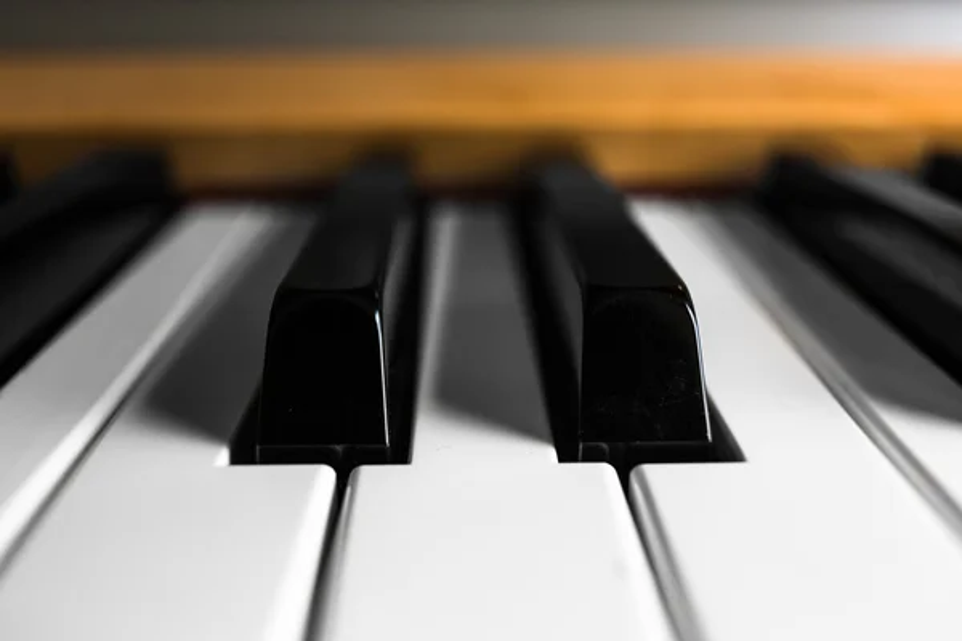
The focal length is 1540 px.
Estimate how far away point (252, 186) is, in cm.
26.3
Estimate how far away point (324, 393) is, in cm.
17.3
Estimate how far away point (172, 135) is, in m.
0.252
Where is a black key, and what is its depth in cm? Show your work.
Pixel: (610, 326)
Opposite edges: (555, 162), (654, 460)
Size in pixels = √((654 - 555)² + (460 - 162)²) = 314 px
Actual size ≈ 3.6 cm
Depth = focal length · actual size / size in pixels = 1540 · 3.6 / 314 = 17.7 cm
